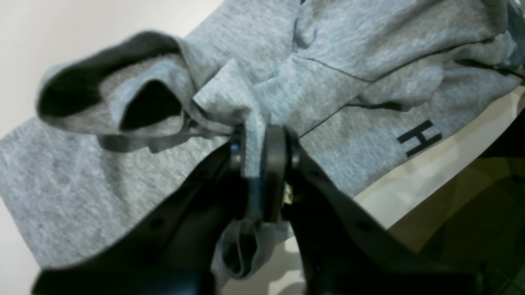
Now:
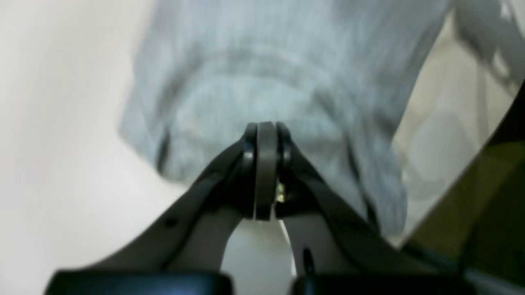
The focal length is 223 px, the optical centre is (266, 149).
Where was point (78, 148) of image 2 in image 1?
[28, 91]
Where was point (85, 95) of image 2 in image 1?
[41, 28]
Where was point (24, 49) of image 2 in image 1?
out of view
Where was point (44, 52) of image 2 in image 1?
out of view
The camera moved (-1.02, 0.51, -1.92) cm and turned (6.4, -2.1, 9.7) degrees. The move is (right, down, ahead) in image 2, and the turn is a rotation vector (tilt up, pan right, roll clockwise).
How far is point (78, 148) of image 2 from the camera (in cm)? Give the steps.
Same point in image 1: (28, 91)
Lens distortion: too large to triangulate
Depth by eye: about 17.9 cm
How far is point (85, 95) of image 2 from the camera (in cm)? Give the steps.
Same point in image 1: (41, 28)
Lens distortion: too large to triangulate
Depth by eye: about 17.8 cm
